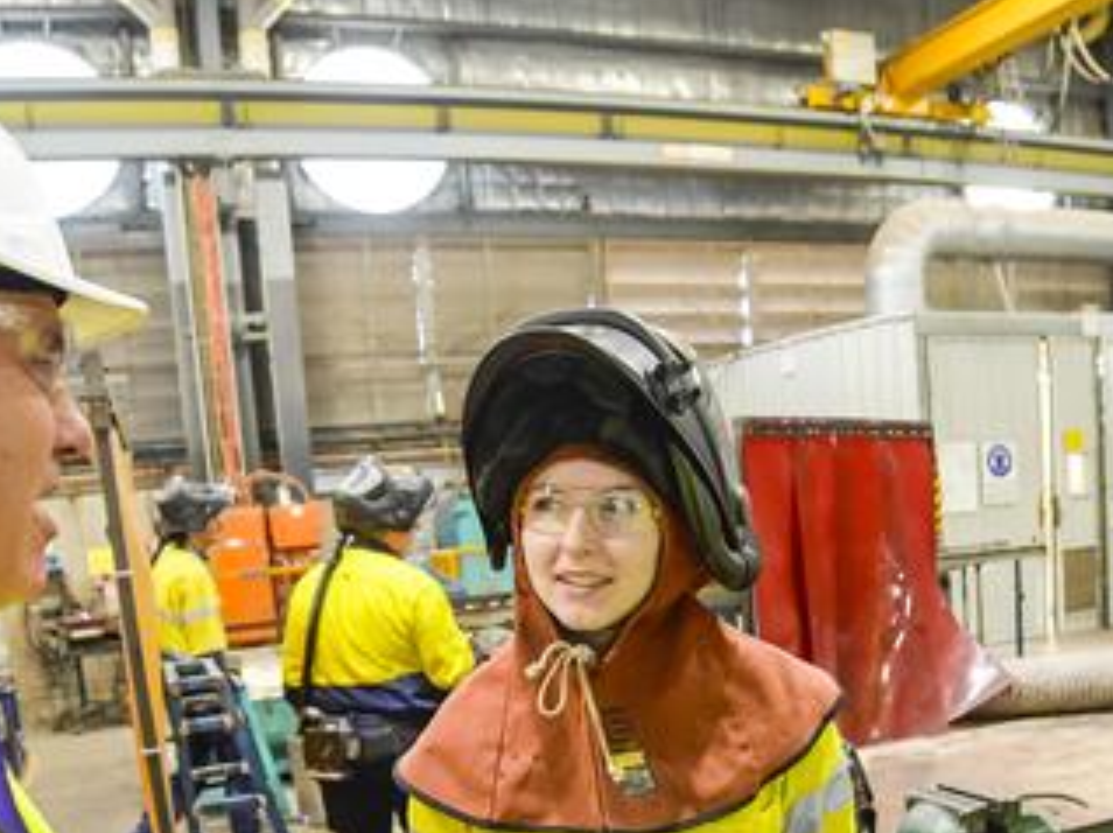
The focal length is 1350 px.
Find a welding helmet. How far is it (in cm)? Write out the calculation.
Location: (610, 414)
Edge pixels: (477, 365), (743, 495)
Size in pixels = sqrt((743 - 477)**2 + (495 - 365)**2) = 296 px
Physical size ~ 28.4 cm
Distance = focal length * physical size / size in pixels = 1350 * 28.4 / 296 = 129.5 cm
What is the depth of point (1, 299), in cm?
83.9
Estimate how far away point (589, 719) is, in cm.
128.3
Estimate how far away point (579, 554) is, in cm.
126.2
